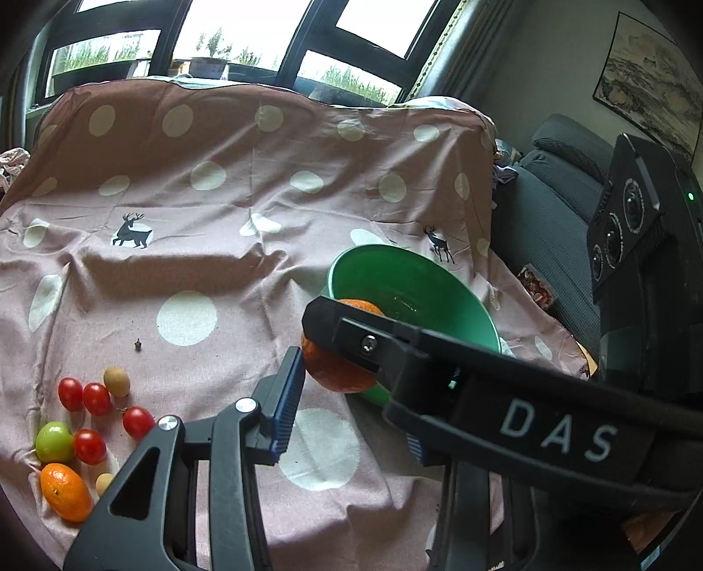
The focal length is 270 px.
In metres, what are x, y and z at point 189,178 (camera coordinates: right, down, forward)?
(-0.287, -0.192, 0.383)

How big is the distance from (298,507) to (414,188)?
0.617 metres

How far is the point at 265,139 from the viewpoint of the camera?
0.474 m

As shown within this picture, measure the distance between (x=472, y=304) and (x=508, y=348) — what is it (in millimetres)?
167

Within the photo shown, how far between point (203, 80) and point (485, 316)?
74.9 cm

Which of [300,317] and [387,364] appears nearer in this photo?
[387,364]

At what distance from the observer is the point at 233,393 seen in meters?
0.204

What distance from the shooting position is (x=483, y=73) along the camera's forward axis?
87.6cm

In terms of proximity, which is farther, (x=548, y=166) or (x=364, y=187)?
(x=548, y=166)

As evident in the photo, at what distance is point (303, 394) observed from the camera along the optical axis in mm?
209

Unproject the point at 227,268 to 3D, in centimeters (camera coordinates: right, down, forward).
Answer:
(-14.1, -2.2, 28.1)

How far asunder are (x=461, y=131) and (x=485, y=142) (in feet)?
0.266

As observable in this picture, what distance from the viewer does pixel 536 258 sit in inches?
24.04

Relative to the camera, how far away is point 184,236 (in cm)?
31.6

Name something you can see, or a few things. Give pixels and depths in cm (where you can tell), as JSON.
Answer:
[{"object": "green fruit", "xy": [54, 442]}, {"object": "mandarin", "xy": [338, 369], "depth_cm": 10.5}, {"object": "pink polka-dot cloth", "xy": [246, 202], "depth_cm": 41.6}, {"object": "dark sofa", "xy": [558, 220], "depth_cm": 62.6}]

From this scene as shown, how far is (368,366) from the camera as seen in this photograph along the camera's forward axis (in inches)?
3.26

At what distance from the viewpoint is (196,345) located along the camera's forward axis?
223 mm

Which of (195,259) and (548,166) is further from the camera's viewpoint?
(548,166)
